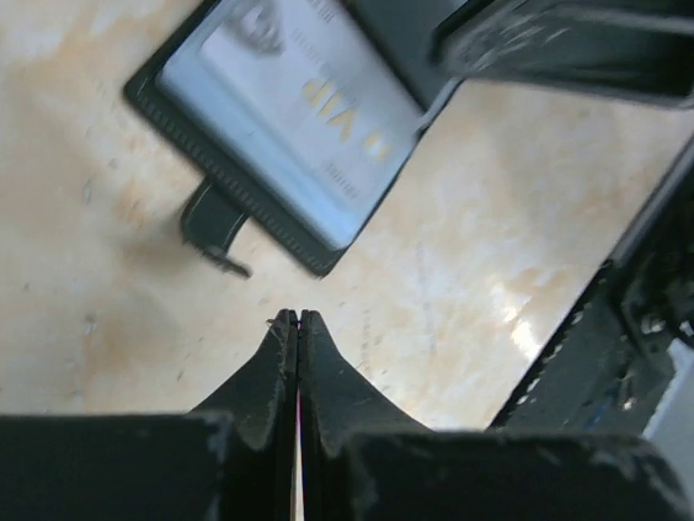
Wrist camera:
Prompt: Looking at this photo, is the spot at pixel (x=58, y=408) farther from the camera than the spot at pixel (x=437, y=136)?
Response: No

Prompt: Say the depth of the spot at pixel (x=347, y=308). A rough figure will do. Don't use digits.
Response: Nine inches

Prompt: quick q: the spot at pixel (x=532, y=421) under 21 inches from the cam?
Response: Yes

